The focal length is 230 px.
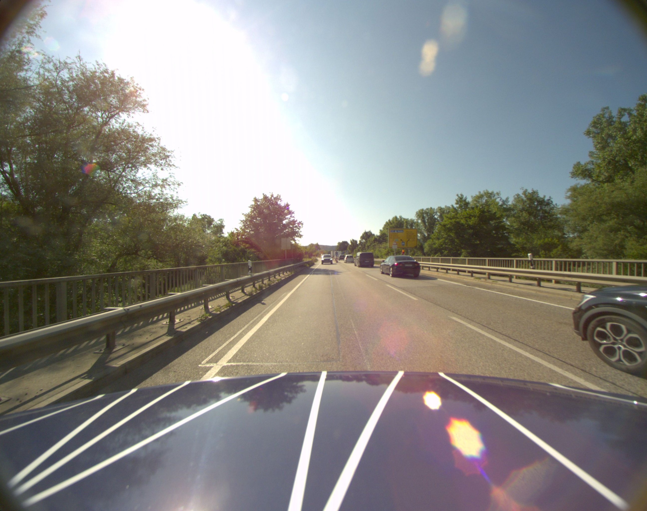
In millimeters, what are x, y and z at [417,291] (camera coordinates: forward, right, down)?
(9714, 3951, 1438)

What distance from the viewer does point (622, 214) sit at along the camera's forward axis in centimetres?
2445

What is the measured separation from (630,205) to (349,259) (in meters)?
33.4

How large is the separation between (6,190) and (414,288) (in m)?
22.7

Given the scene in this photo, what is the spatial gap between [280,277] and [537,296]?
12783mm

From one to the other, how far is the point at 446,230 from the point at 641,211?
1965 centimetres

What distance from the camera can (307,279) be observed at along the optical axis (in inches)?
633

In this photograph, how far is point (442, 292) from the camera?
30.9 feet

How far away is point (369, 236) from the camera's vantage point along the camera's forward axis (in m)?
69.8

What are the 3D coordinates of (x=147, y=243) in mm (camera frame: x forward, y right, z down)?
(9924, -7725, -623)

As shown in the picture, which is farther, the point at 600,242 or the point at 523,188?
the point at 523,188

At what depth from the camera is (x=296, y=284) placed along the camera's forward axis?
1312 centimetres

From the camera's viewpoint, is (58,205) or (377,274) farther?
(377,274)

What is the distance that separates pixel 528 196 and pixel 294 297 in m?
88.5

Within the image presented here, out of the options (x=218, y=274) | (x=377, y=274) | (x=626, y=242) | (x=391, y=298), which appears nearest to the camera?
(x=391, y=298)

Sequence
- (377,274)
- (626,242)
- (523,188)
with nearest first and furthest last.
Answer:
(377,274) → (626,242) → (523,188)

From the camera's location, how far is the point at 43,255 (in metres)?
7.72

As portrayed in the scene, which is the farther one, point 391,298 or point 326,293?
point 326,293

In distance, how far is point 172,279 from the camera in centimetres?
633

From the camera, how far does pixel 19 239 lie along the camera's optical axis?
9621 mm

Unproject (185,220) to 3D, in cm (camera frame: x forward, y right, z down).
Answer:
(1199, -736, -198)

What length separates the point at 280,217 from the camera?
30.8 meters

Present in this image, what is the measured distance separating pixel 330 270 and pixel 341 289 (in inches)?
481
